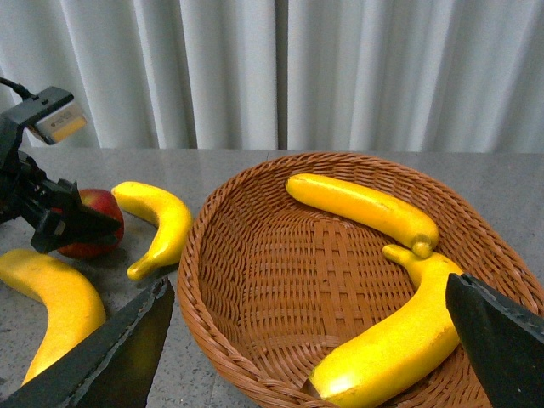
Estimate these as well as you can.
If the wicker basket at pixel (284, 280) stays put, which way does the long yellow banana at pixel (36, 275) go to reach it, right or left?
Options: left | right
right

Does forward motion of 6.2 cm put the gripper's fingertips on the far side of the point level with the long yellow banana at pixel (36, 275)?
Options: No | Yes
No

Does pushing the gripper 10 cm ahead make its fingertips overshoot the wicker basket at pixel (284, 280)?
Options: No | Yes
No

